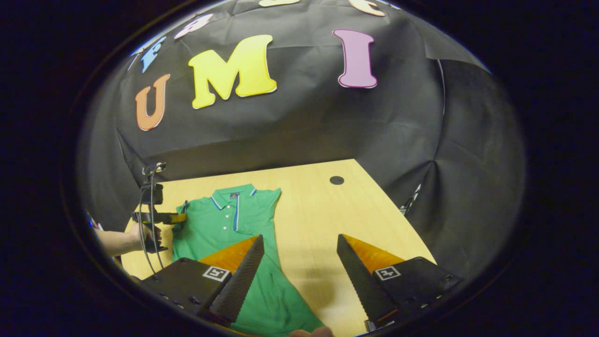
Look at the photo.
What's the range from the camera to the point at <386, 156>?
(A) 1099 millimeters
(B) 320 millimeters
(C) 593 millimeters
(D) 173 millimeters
(C)
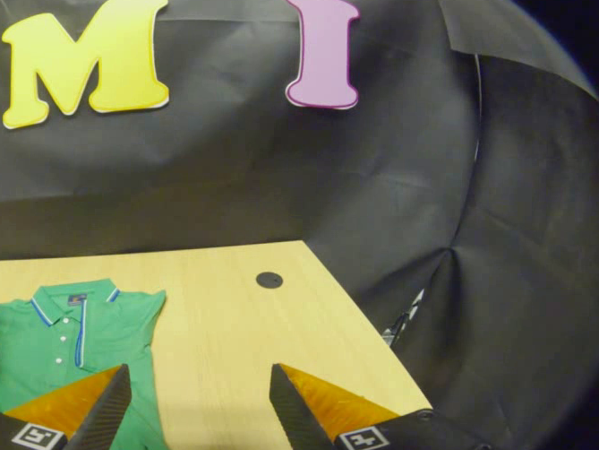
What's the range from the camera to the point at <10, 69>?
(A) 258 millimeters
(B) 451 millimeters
(A)
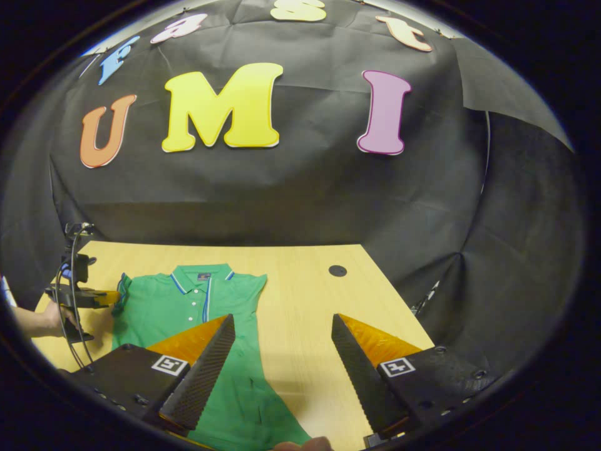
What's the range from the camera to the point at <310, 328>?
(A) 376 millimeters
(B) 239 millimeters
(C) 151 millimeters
(A)
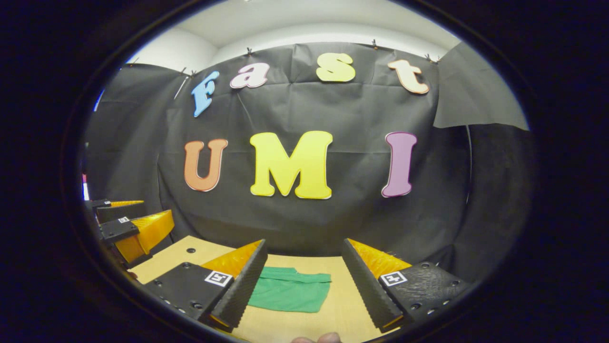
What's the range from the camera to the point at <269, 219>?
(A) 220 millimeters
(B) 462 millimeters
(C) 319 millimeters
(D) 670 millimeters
(B)
